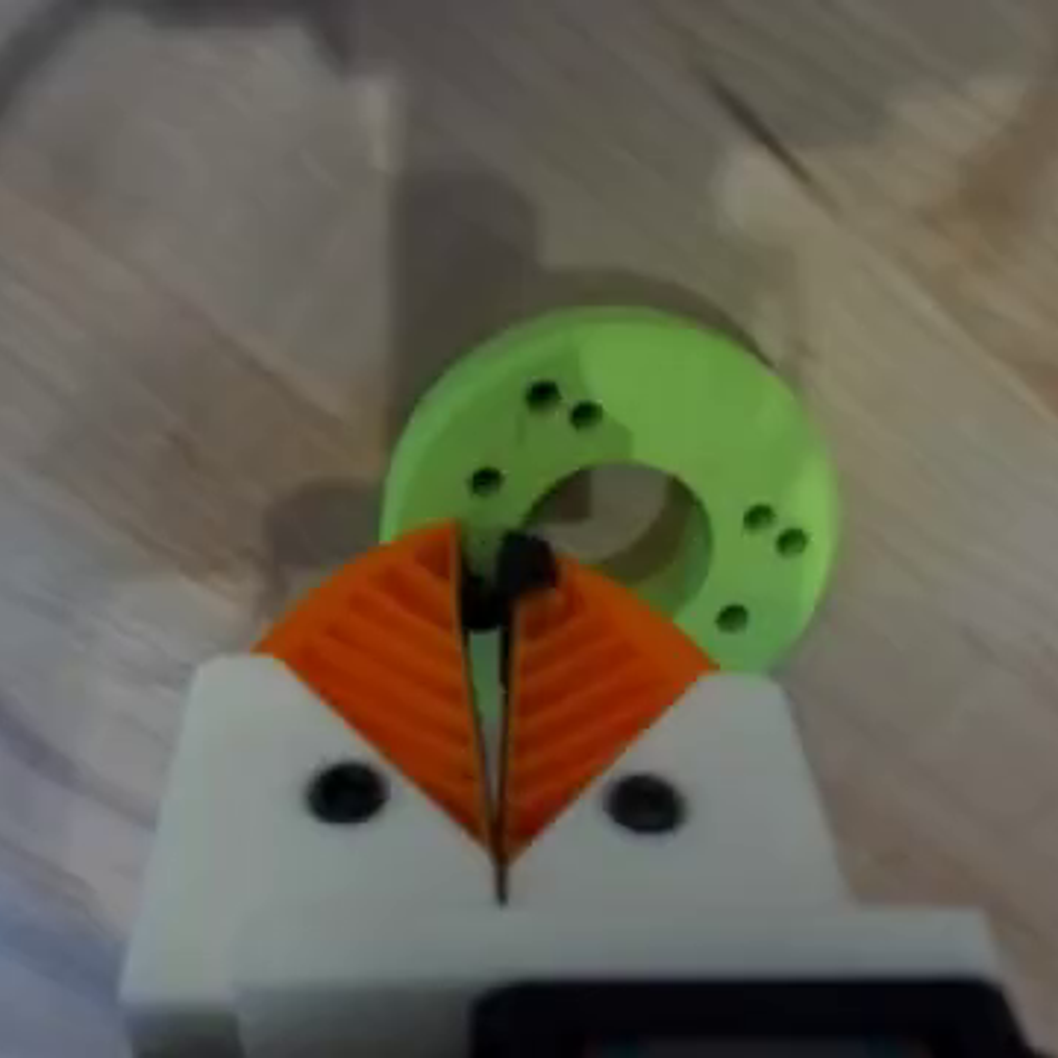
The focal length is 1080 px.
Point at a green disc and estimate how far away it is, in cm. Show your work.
Position in the image: (595, 386)
Edges: (433, 391), (835, 542)
Size in the image = √((835 - 433)² + (542 - 391)²) = 429 px
Real size ≈ 8.3 cm
Distance from the camera = focal length · real size / size in the image = 1080 · 8.3 / 429 = 20.9 cm
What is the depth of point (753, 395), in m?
0.200
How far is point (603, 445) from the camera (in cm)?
20.1
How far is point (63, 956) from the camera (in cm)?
26.0
